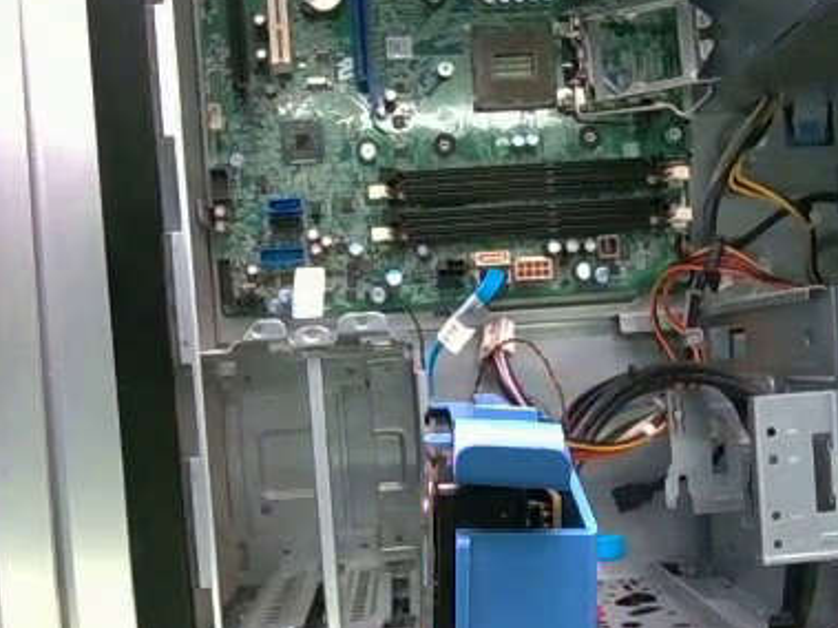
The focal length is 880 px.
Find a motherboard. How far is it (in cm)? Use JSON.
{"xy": [449, 38], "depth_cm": 44.2}
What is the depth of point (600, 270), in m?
0.441
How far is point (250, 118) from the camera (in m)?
0.438
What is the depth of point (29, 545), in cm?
45.9
